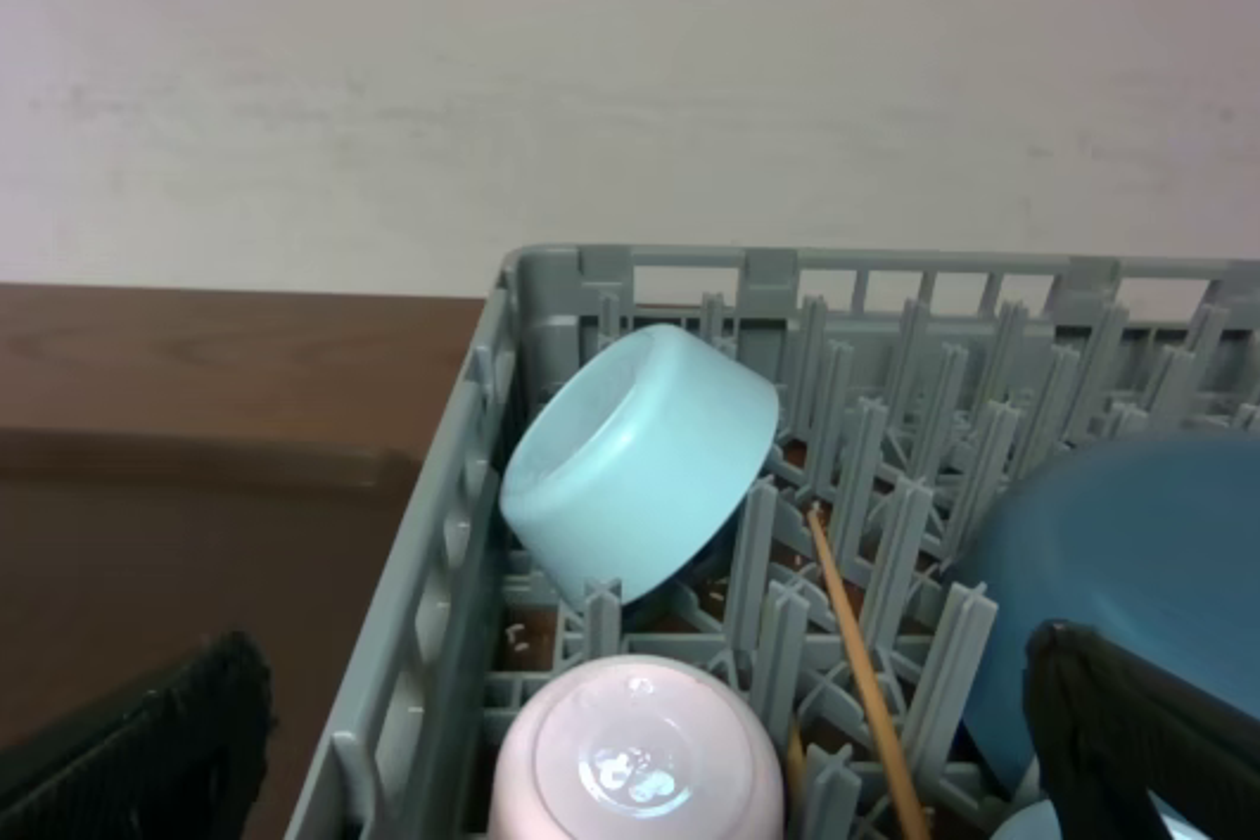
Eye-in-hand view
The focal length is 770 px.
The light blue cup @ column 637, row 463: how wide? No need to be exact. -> 4 inches
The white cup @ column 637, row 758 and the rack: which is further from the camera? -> the rack
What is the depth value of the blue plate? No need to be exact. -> 8 inches
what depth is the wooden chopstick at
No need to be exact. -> 11 inches
